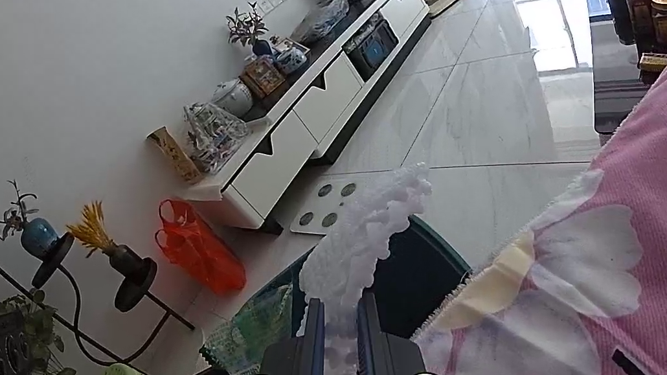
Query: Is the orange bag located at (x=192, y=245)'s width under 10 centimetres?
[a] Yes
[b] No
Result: b
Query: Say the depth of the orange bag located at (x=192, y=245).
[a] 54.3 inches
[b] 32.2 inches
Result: a
